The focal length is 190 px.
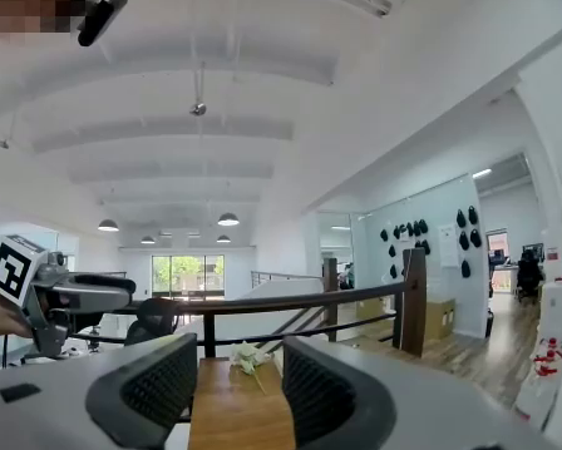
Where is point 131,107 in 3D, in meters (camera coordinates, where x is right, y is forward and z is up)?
(-2.294, 2.216, 2.001)

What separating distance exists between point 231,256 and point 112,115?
465.8 centimetres

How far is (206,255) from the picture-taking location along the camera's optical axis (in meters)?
5.304

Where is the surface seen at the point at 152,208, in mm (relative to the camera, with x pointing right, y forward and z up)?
(-3820, 4866, 559)

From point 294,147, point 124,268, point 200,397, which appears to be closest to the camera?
point 200,397

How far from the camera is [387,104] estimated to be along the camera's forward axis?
159.9cm

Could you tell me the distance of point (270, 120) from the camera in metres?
3.268

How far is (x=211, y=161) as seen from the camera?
13.086 feet

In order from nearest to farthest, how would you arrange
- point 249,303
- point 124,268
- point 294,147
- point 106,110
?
1. point 249,303
2. point 106,110
3. point 294,147
4. point 124,268

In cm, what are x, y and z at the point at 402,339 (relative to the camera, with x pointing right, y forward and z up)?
(107.2, 137.5, -92.7)

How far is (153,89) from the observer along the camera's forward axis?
2082 mm

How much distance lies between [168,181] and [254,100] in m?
2.835

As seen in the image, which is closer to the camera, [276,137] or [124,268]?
[276,137]

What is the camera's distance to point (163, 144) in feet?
10.410

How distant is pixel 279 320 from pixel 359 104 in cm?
281.3

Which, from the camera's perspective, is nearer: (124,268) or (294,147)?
(294,147)

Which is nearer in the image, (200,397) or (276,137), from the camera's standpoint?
(200,397)

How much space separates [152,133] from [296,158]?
2708mm

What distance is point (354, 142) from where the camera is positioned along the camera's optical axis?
2.096 m

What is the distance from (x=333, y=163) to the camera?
2.506 m

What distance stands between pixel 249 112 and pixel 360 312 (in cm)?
447.2

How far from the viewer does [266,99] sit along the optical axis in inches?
109.23

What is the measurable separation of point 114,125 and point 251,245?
185.20 inches
